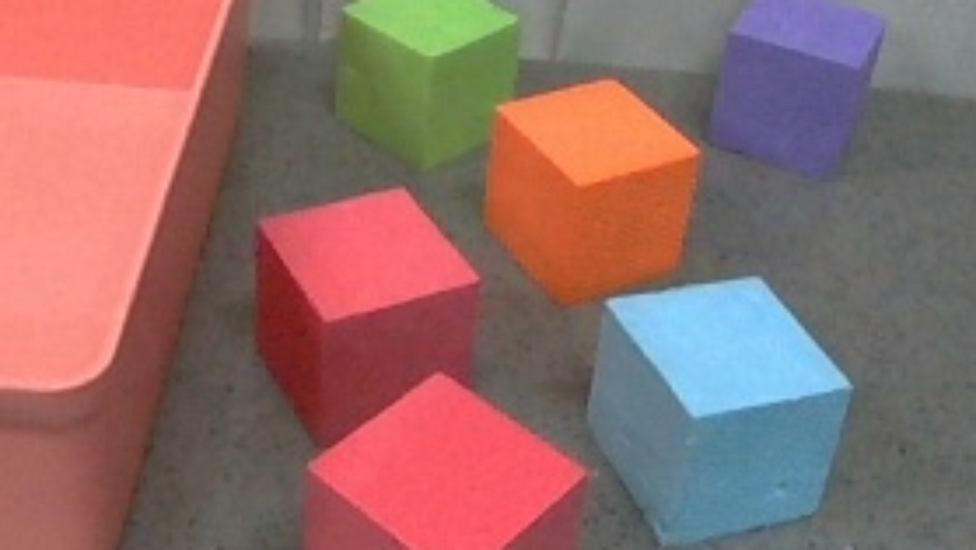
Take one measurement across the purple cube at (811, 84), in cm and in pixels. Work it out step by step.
Physical size ≈ 6.4 cm
Edge pixels: (726, 59), (863, 100)
Apparent size = sqrt((863 - 726)^2 + (100 - 59)^2) = 143 px
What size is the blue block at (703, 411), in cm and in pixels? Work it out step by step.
Physical size ≈ 8.8 cm
Edge pixels: (594, 428), (846, 390)
Apparent size = sqrt((846 - 594)^2 + (428 - 390)^2) = 255 px
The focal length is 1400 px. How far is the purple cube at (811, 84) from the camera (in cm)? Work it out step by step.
Distance from the camera = focal length * physical size / apparent size = 1400 * 6.4 / 143 = 62.7 cm
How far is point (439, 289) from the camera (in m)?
0.470
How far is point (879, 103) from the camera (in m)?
0.716
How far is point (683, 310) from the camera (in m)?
0.471
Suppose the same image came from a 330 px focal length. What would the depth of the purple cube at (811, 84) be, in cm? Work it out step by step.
Distance from the camera = focal length * physical size / apparent size = 330 * 6.4 / 143 = 14.8 cm
